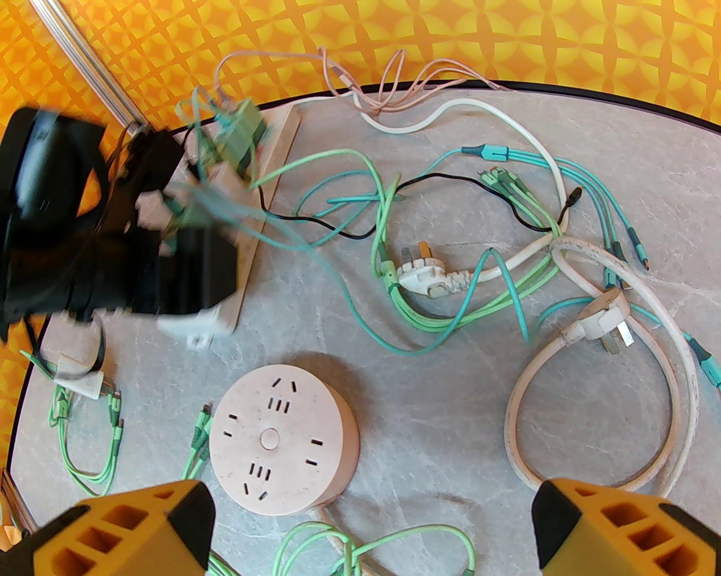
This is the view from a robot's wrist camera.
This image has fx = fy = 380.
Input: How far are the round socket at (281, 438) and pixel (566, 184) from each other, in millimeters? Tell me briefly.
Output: Close to 297 mm.
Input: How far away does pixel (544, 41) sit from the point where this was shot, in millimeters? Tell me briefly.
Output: Estimated at 303 mm.
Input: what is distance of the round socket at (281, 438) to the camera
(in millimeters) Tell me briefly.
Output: Approximately 218 mm.
